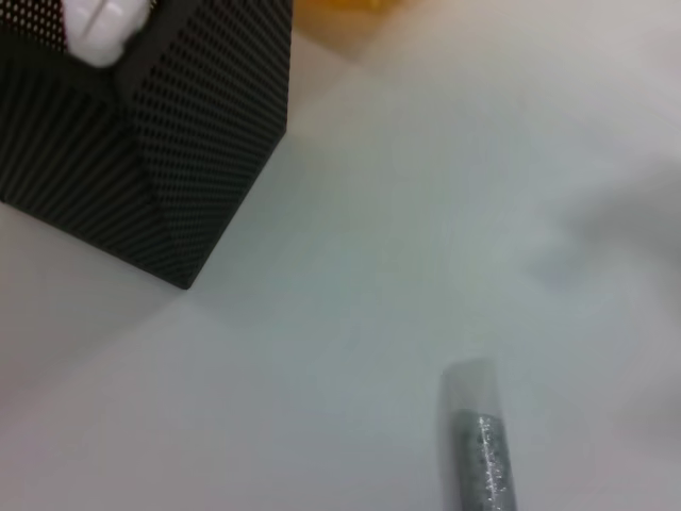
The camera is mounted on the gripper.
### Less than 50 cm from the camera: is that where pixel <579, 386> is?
yep

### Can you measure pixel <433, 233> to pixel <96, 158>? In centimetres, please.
approximately 12.0 cm

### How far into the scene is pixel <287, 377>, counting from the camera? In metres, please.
approximately 0.202 m

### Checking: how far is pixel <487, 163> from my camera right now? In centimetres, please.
approximately 23.9 cm

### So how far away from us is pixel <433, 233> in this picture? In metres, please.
approximately 0.226 m

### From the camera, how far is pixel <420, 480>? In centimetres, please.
approximately 19.3 cm

